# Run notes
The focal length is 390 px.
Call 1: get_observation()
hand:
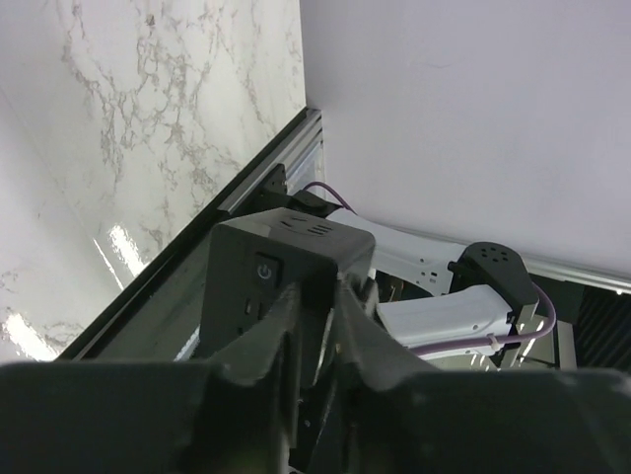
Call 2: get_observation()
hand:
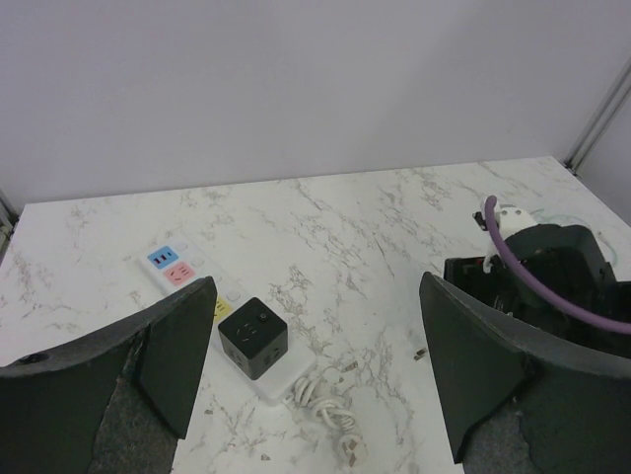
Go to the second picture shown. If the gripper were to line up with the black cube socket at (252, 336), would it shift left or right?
left
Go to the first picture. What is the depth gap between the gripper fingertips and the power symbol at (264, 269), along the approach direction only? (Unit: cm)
0.9
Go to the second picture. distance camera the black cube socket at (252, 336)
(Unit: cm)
42.8
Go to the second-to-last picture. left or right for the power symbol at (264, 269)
left
